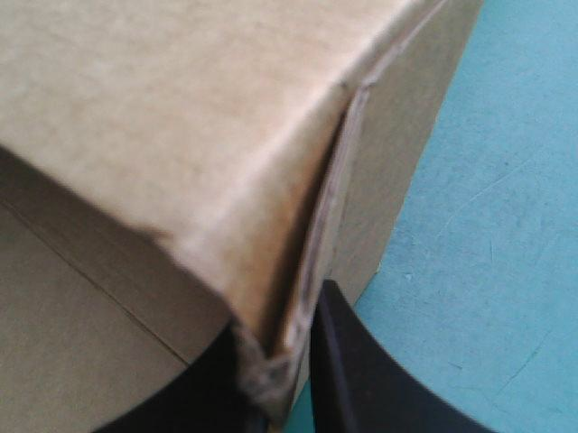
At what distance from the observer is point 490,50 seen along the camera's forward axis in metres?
0.295

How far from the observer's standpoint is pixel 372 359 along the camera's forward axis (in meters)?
0.081

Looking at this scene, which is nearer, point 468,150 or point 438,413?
point 438,413

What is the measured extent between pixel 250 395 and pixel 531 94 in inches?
10.88

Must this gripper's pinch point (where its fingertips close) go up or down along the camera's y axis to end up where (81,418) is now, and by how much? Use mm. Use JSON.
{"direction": "down", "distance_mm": 73}

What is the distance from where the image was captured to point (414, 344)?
0.222 meters

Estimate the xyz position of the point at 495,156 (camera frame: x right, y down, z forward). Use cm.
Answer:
(12.1, -2.3, 26.1)

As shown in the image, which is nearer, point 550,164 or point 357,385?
point 357,385

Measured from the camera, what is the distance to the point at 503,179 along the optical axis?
0.835 ft

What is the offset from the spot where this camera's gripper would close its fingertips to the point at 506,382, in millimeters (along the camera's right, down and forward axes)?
(101, 56, 89)

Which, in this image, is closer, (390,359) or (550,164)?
(390,359)

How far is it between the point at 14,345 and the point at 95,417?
0.058 m

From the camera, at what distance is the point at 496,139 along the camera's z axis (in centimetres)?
26.6

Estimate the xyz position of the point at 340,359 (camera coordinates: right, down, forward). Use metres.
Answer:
(0.009, 0.030, 0.081)

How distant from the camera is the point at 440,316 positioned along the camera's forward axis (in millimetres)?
227

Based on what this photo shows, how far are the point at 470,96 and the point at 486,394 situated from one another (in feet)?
0.562

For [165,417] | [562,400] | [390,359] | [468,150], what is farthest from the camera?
[468,150]

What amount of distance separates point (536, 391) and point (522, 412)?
12 mm

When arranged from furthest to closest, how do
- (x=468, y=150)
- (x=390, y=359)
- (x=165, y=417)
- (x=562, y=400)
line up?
(x=468, y=150), (x=562, y=400), (x=390, y=359), (x=165, y=417)

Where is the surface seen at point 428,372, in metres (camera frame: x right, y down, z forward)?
(0.068, 0.085, 0.216)

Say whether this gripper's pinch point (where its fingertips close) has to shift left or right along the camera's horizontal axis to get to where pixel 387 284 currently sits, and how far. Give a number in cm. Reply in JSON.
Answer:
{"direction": "right", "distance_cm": 5.1}

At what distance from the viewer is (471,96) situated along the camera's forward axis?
11.05 inches

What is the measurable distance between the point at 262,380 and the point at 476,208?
0.678 feet

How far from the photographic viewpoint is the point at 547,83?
10.99 inches

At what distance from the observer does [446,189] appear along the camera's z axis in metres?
0.255

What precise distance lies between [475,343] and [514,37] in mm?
201

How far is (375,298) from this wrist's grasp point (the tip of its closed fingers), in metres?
0.122
